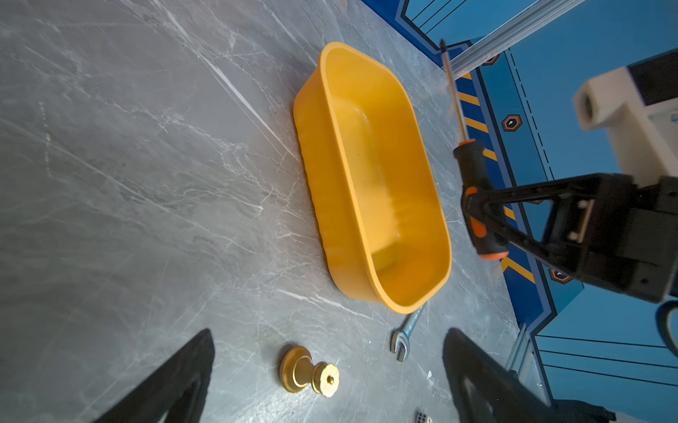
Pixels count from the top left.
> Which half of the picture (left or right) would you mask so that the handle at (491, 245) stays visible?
Left.
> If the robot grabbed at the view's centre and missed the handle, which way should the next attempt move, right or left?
Right.
